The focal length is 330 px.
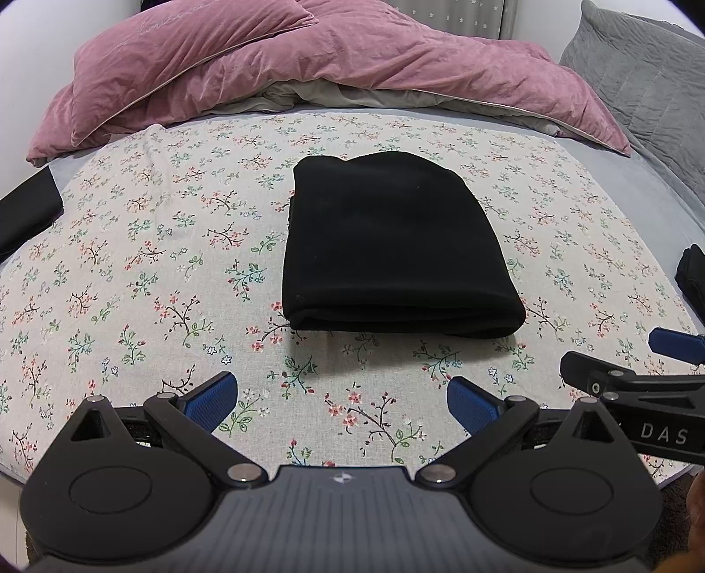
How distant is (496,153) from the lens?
1.783 ft

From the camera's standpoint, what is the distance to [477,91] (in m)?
0.604

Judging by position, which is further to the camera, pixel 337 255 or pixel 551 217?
pixel 551 217

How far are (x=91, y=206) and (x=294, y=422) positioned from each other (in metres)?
0.516

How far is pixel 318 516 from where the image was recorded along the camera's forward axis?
0.161ft

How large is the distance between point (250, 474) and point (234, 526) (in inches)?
0.59

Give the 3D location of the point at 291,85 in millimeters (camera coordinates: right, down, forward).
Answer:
(-113, -486, 599)

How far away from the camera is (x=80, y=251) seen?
0.363 meters

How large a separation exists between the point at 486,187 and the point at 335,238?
329 mm

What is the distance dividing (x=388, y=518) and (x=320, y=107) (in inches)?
30.62

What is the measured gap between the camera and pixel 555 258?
1.223 ft

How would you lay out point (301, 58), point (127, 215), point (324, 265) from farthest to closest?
point (301, 58) > point (127, 215) > point (324, 265)

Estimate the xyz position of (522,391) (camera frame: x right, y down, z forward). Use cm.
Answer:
(17.1, 8.1, 26.7)

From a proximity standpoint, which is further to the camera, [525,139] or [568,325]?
[525,139]

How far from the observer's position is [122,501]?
0.143 feet

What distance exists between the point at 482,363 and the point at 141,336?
1.122ft

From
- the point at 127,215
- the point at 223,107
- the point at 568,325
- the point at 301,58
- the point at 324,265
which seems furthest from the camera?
the point at 223,107

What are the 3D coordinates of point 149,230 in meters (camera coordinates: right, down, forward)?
(-0.264, -0.102, 0.385)

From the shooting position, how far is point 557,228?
1.351ft

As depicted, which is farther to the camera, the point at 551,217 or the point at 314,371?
the point at 551,217

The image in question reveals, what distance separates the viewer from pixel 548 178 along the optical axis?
0.500m

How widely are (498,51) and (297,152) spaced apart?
2.167 feet

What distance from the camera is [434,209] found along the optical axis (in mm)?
312
